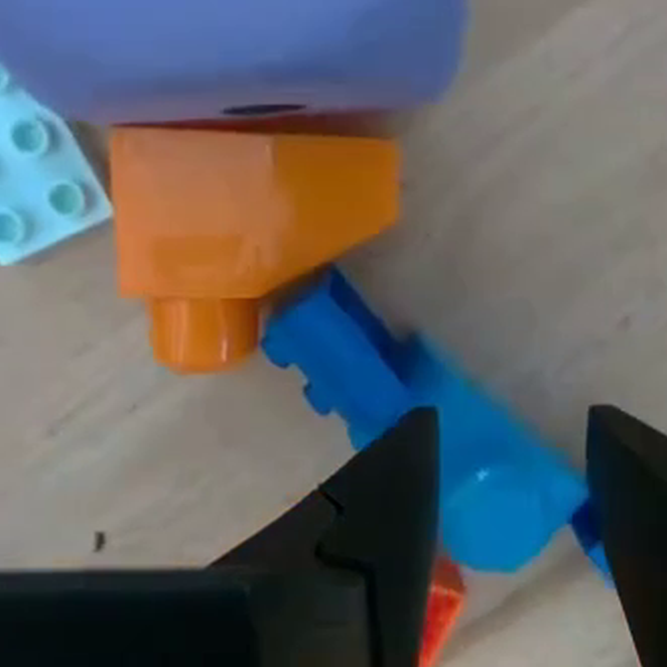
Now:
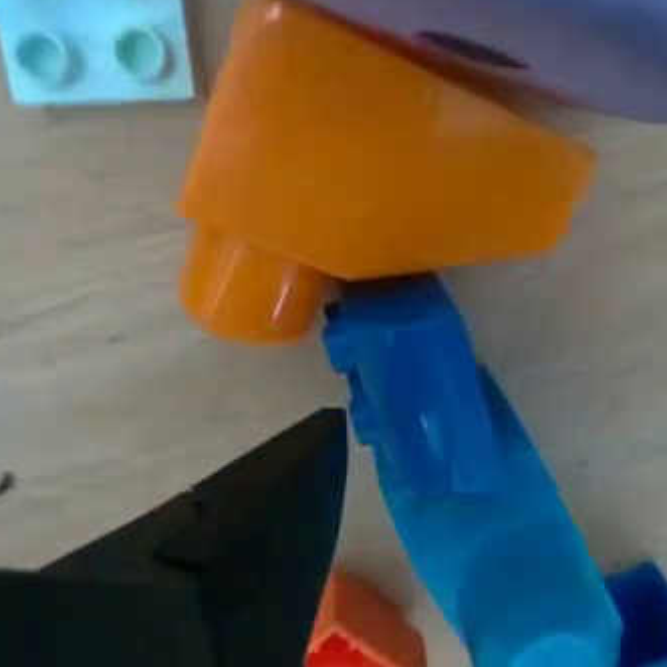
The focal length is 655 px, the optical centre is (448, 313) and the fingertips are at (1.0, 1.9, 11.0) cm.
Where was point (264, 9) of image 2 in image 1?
[122, 139]
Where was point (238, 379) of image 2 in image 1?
[229, 408]
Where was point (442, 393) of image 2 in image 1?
[348, 356]
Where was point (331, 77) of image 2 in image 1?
[181, 164]
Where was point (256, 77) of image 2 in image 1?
[131, 184]
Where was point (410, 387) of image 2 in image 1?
[330, 360]
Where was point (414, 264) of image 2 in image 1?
[298, 269]
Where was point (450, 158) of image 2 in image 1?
[286, 185]
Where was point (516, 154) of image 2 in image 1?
[333, 164]
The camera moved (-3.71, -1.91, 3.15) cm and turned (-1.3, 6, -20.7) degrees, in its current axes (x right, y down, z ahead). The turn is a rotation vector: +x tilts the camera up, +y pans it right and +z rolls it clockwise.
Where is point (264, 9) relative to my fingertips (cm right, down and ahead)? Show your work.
Same point in image 1: (122, 139)
Lens distortion: small
Without the rotation = (122, 139) rotated by (1.3, -6, 20.7) degrees = (123, -10)
Disparity in x = 123 - 264 = -141 px
Pixels from centre = 123 - 448 = -325 px
Depth = (focal length * move right - pixels from centre * move ahead) / disparity = (655 * (-3.71) - (-325) * 3.15) / (-141) = (-2430.05 - (-1023.75)) / (-141) = -1406.3 / (-141) = 10.0 cm
Right of the camera = (x - centre x) * depth / focal length = (264 - 448) * 10.0 / 655 = -2.8 cm
Down from the camera = (y - centre y) * depth / focal length = (9 - 313) * 10.0 / 655 = -4.6 cm
Offset = (right, down, depth) - fingertips = (-2.8, -4.6, 10.0) - (1.0, 1.9, 11.0) = (-3.8, -6.5, -1.0) cm
Between the fingers? no
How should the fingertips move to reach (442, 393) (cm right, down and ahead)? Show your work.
Same point in image 1: (348, 356)
Lens distortion: small
Without the rotation = (348, 356) rotated by (1.3, -6, 20.7) degrees = (272, 291)
Disparity in x = 272 - 442 = -170 px
Pixels from centre = 272 - 448 = -176 px
Depth = (focal length * move right - pixels from centre * move ahead) / disparity = (655 * (-3.71) - (-176) * 3.15) / (-170) = (-2430.05 - (-554.4)) / (-170) = -1875.65 / (-170) = 11.0 cm
Right of the camera = (x - centre x) * depth / focal length = (442 - 448) * 11.0 / 655 = -0.1 cm
Down from the camera = (y - centre y) * depth / focal length = (393 - 313) * 11.0 / 655 = 1.3 cm
Offset = (right, down, depth) - fingertips = (-0.1, 1.3, 11.0) - (1.0, 1.9, 11.0) = (-1.1, -0.6, 0.0) cm
Between the fingers? yes
